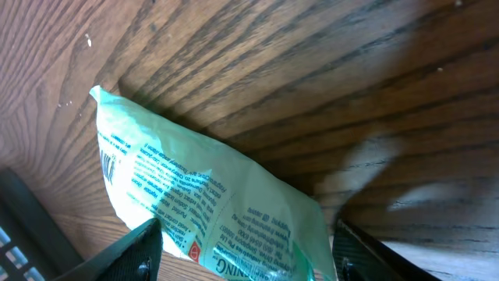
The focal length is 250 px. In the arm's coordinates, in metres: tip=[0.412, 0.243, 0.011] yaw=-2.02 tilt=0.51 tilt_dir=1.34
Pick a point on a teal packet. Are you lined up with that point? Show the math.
Teal packet: pixel (243, 225)
Spot straight below the gripper: (246, 232)
Gap right in the picture ≈ 0.001 m
Gap up in the picture ≈ 0.008 m
Picture right, in the arm's axes = (cos(yaw), sin(yaw)) = (cos(-2.02), sin(-2.02)) = (-0.434, -0.901)
Picture up, in the arm's axes = (-sin(yaw), cos(yaw)) = (0.901, -0.434)
Move = gap right × picture right + gap up × picture up = 0.001 × (-0.434, -0.901) + 0.008 × (0.901, -0.434) = (0.007, -0.004) m
New position = tip + move = (0.412, 0.243) + (0.007, -0.004) = (0.419, 0.239) m
Length of the move = √(0.007² + (-0.004)²) = 0.008 m
Lined up (within 0.02 m)? 0.008 < 0.02, so yes
